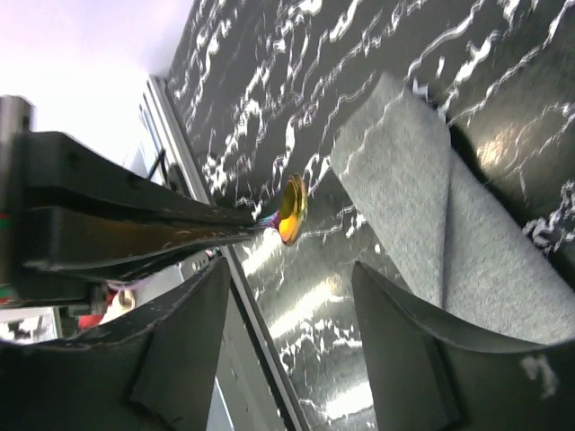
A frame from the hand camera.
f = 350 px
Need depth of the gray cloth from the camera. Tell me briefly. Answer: 233 mm from the camera.
